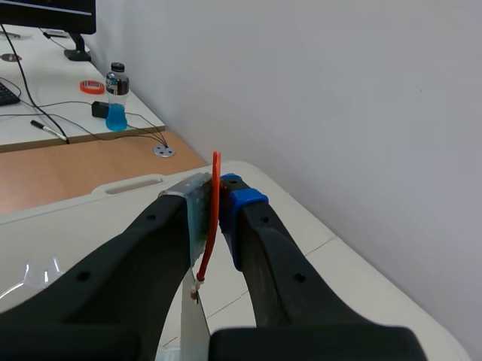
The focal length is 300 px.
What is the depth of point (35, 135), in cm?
87.3
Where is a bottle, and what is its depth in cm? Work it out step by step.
Location: (116, 79)
Endpoints: (117, 62), (117, 130)
Apparent size = 130 - 62 = 68 px
Physical size ≈ 22.5 cm
Distance from the camera = focal length × physical size / apparent size = 300 × 22.5 / 68 = 99.3 cm
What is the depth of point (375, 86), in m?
0.562
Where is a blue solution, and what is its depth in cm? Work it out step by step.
Location: (116, 120)
Endpoints: (116, 104), (116, 130)
Apparent size = 130 - 104 = 26 px
Physical size ≈ 8.9 cm
Distance from the camera = focal length × physical size / apparent size = 300 × 8.9 / 26 = 102.7 cm
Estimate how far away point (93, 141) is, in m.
0.944
